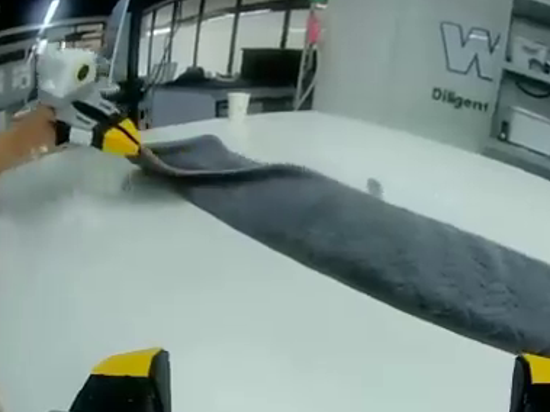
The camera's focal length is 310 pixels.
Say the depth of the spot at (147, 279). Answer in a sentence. The distance from the camera to the spot at (147, 279) is 0.246 meters.
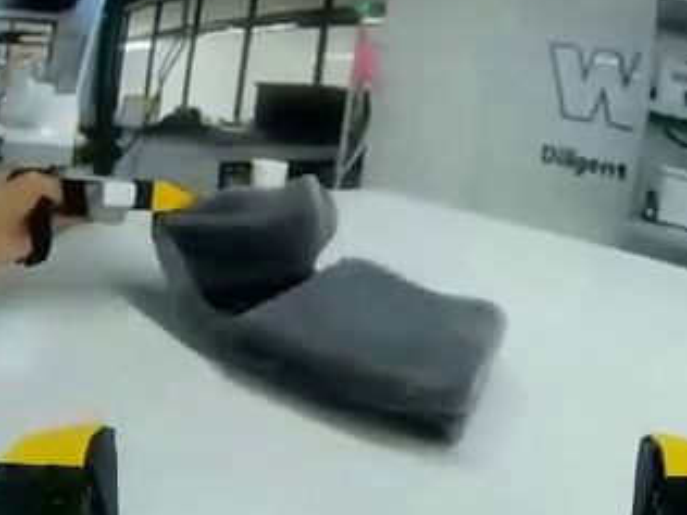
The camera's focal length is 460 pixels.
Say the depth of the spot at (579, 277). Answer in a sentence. The distance from the camera to the spot at (579, 277) is 0.681 meters.
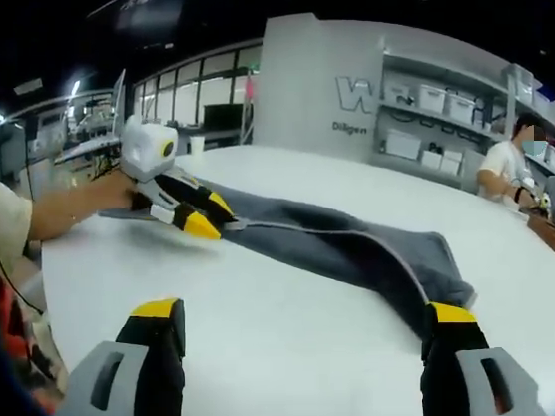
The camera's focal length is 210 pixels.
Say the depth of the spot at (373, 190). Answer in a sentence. The distance from the camera to the spot at (373, 190) is 0.582 meters.
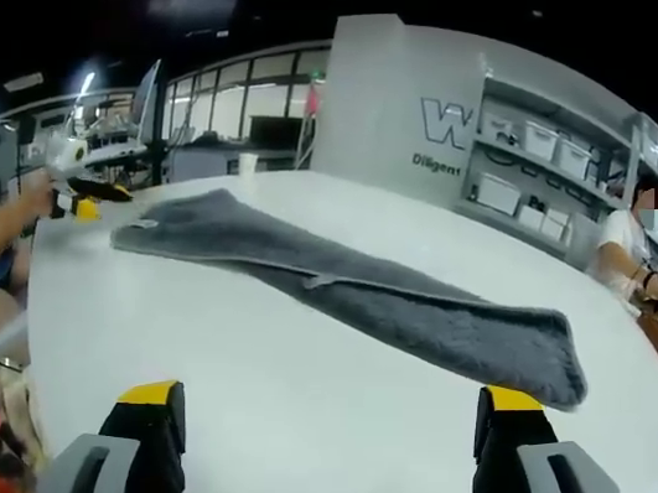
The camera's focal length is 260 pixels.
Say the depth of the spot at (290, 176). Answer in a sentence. The distance from the camera to the spot at (290, 176) is 1.062 meters.
